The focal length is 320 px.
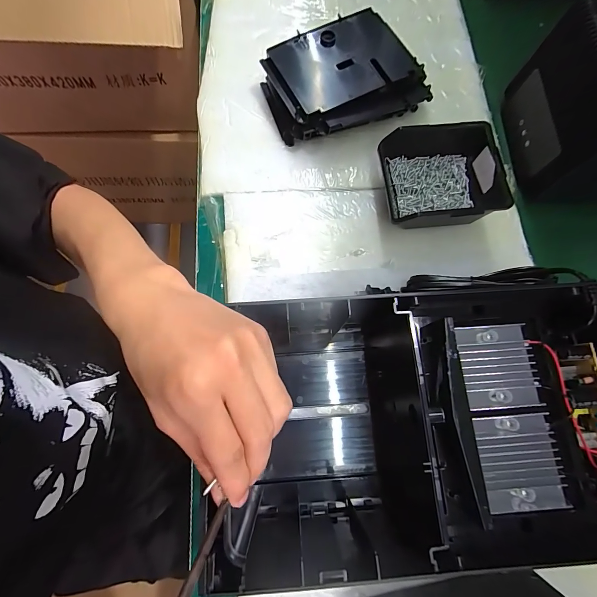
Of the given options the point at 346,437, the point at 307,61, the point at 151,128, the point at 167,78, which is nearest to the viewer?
the point at 346,437

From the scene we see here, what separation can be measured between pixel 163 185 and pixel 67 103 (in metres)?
0.306

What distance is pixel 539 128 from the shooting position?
42.9 cm

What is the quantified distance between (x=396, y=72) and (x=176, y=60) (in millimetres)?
455

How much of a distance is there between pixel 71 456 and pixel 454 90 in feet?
2.188

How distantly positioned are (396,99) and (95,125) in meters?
0.732

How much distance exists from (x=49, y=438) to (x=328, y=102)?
1.480 feet

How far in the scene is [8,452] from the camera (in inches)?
8.43

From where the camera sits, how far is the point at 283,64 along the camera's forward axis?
1.377 feet

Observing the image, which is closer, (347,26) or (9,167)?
(9,167)

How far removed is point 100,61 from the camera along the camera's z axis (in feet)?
2.010

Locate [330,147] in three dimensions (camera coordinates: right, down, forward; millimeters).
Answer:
(45, -213, 445)

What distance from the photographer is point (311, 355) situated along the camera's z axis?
36.4 centimetres

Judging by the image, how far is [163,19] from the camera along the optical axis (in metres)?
0.496

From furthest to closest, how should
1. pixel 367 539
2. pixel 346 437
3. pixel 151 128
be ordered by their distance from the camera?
1. pixel 151 128
2. pixel 346 437
3. pixel 367 539

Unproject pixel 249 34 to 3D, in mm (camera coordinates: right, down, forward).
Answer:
(-78, -420, 503)

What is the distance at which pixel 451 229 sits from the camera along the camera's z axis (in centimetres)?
41.0

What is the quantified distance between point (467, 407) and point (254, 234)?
302mm

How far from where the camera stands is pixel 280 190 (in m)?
0.427

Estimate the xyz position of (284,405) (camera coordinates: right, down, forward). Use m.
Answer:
(-0.008, 0.058, 0.172)

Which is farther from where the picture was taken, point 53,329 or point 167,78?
point 167,78

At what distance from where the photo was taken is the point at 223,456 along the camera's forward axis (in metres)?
0.154
